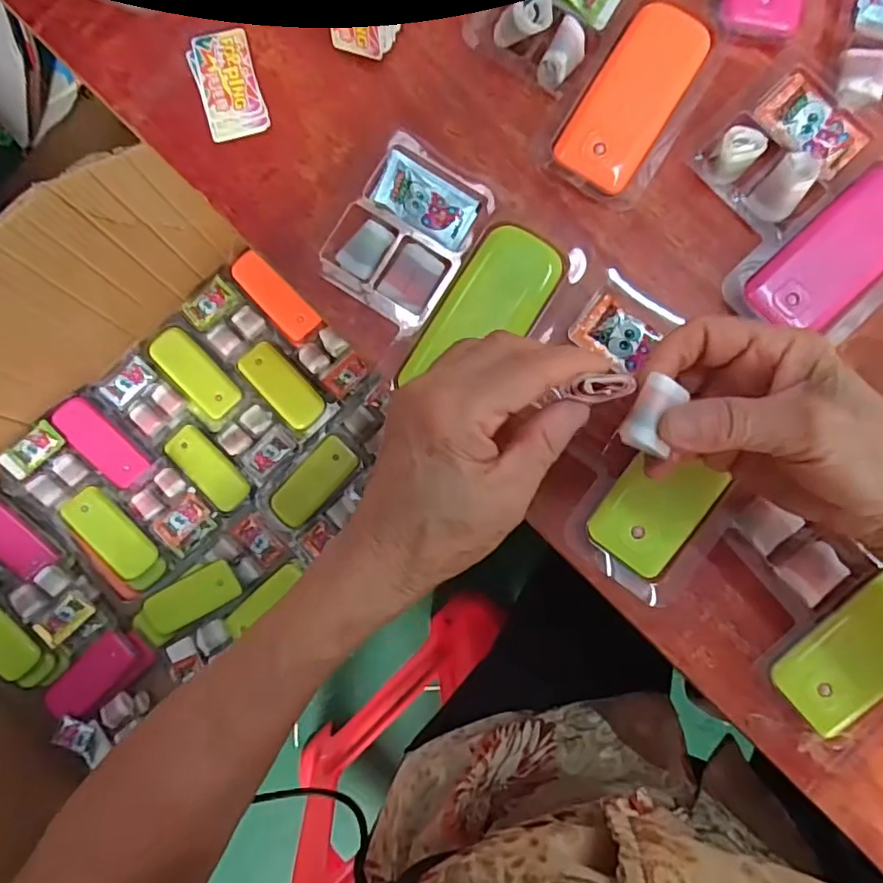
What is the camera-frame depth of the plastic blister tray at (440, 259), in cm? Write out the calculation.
Opposite edges: (345, 209), (529, 332)
Actual size across the line of sight ~ 11.7 cm
Size in pixels = sqrt((529 - 345)**2 + (332 - 209)**2) = 221 px
Focal length ~ 590 px
Depth = focal length * actual size / size in pixels = 590 * 11.7 / 221 = 31.2 cm
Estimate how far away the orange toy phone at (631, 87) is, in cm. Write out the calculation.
Opposite edges: (687, 12), (581, 181)
Actual size across the line of sight ~ 10.9 cm
Size in pixels = sqrt((687 - 581)**2 + (181 - 12)**2) = 199 px
Depth = focal length * actual size / size in pixels = 590 * 10.9 / 199 = 32.3 cm
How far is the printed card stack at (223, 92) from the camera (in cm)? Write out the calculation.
Opposite edges: (212, 33), (242, 138)
Actual size across the line of sight ~ 6.1 cm
Size in pixels = sqrt((242 - 212)**2 + (138 - 33)**2) = 109 px
Depth = focal length * actual size / size in pixels = 590 * 6.1 / 109 = 33.0 cm
